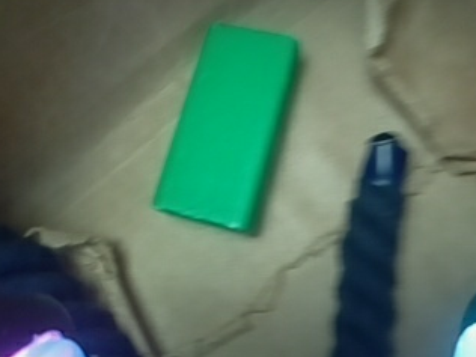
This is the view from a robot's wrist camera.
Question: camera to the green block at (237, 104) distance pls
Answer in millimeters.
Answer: 147mm or so.

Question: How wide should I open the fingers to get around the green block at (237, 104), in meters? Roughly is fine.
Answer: Looks like 0.03m.

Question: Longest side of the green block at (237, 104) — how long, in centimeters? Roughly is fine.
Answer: My estimate is 6cm.

